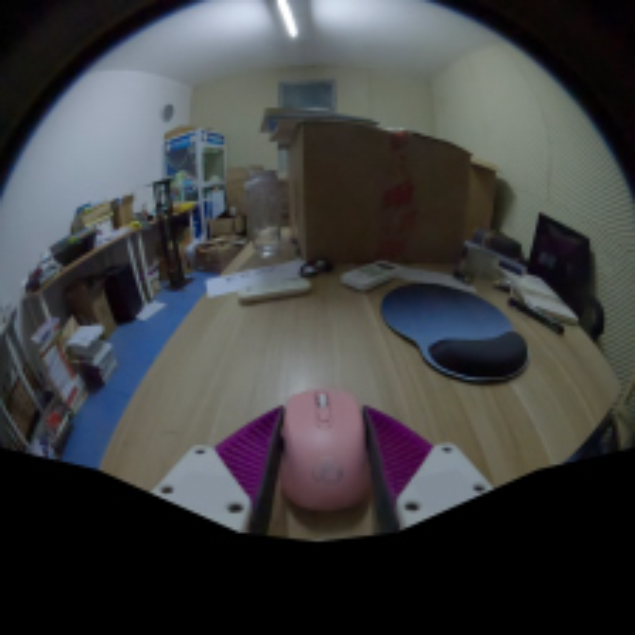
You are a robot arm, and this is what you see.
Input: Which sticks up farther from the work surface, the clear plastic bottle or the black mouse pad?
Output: the clear plastic bottle
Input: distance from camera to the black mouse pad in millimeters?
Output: 299 millimeters
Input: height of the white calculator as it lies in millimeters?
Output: 18 millimeters
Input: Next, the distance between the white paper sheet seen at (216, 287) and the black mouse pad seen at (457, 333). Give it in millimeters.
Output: 417 millimeters
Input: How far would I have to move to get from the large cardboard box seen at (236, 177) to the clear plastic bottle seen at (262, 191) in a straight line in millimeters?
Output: 2777 millimeters
